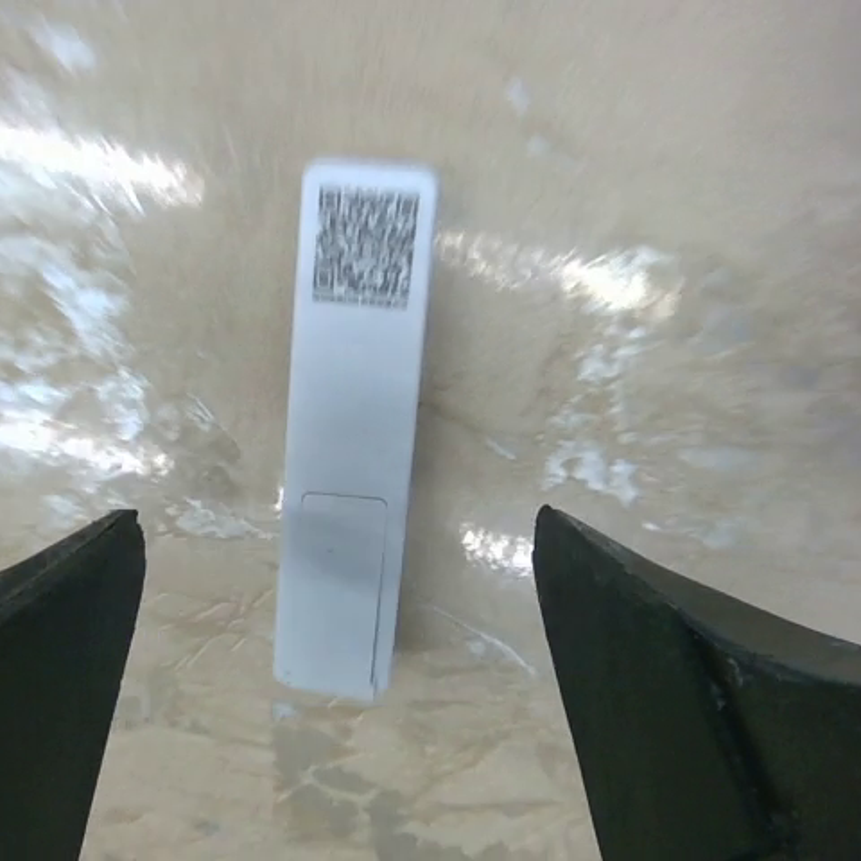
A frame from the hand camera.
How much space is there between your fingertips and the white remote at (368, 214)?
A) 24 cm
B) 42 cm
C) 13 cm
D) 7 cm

D

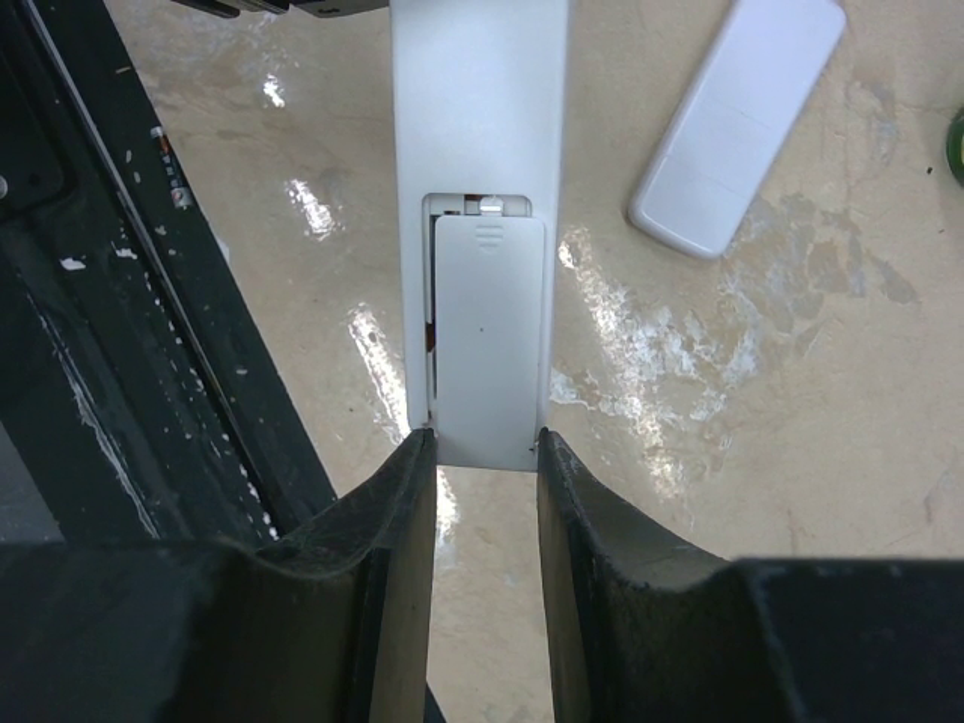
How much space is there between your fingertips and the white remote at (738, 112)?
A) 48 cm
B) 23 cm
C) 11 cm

B

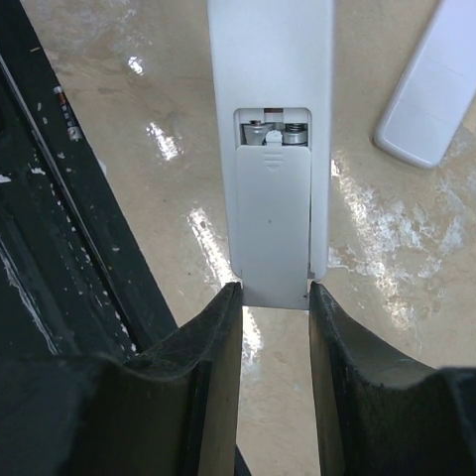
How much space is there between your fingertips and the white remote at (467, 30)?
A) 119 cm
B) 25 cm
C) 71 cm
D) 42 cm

B

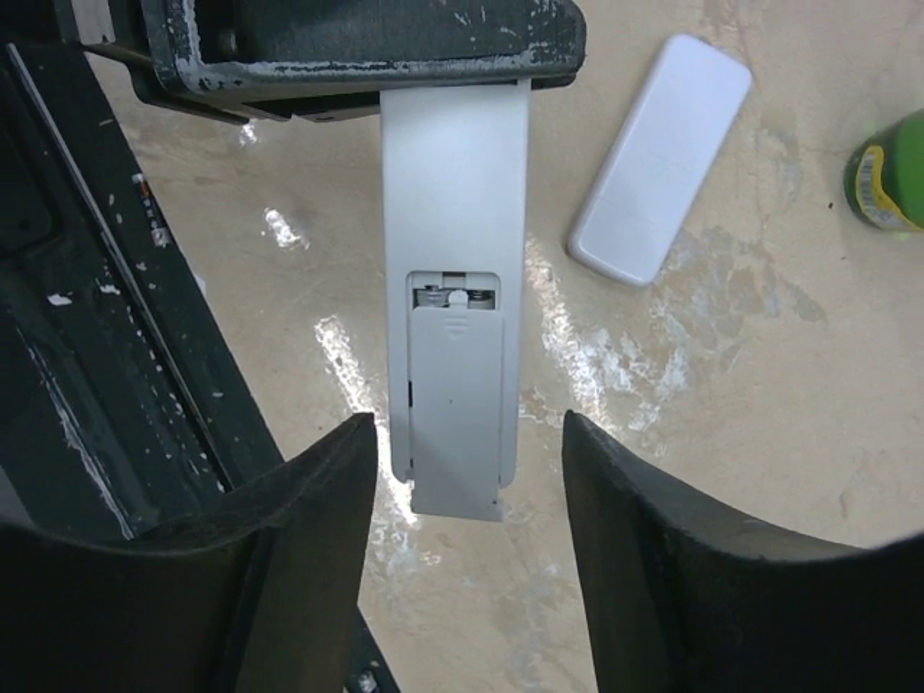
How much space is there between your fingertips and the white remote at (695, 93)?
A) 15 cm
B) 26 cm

B

